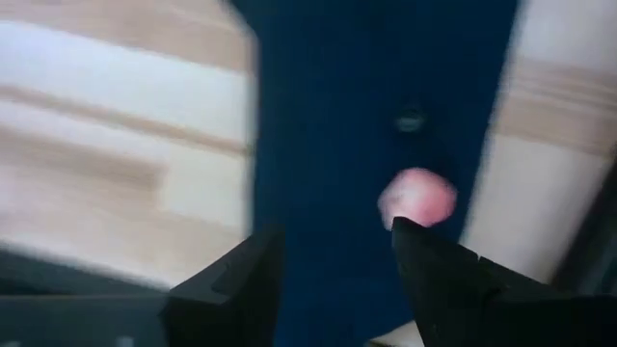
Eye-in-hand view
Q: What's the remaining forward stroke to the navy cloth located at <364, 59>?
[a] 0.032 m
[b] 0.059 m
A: b
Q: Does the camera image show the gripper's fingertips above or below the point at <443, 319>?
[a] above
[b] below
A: a
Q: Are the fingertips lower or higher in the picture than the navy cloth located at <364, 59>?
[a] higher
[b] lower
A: b
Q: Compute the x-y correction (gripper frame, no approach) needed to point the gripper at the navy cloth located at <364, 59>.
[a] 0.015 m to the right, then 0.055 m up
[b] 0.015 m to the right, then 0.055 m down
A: a
